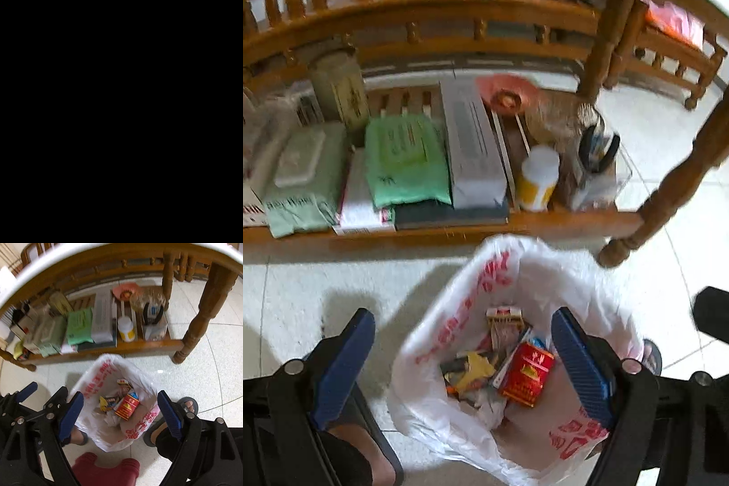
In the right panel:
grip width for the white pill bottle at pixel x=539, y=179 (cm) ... 4.9
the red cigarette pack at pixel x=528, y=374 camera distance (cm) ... 35.3
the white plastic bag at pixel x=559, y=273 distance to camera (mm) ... 289
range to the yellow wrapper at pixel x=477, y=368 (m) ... 0.328
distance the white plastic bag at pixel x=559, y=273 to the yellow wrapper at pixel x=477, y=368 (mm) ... 161
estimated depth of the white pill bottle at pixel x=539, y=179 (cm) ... 32.4
